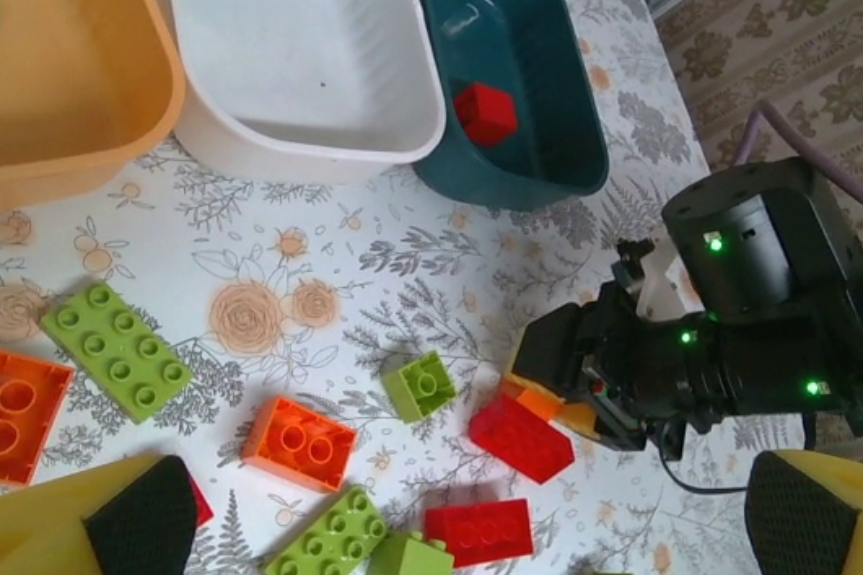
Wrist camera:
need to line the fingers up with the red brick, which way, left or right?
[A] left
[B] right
B

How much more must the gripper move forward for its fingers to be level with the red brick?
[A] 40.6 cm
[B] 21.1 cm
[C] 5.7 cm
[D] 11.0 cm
A

